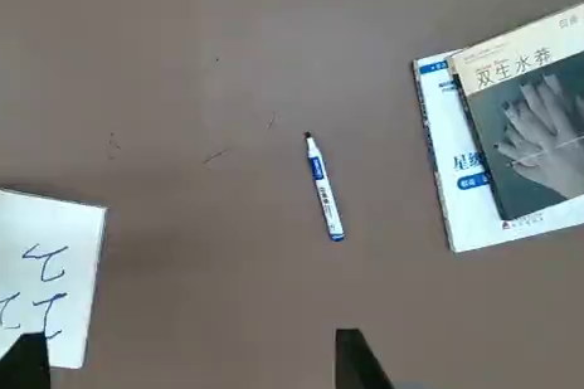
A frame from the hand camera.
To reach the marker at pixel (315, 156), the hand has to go right.
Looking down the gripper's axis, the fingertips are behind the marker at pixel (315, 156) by 43 cm.
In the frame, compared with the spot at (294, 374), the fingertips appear higher.
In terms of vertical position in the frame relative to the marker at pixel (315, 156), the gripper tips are further down.
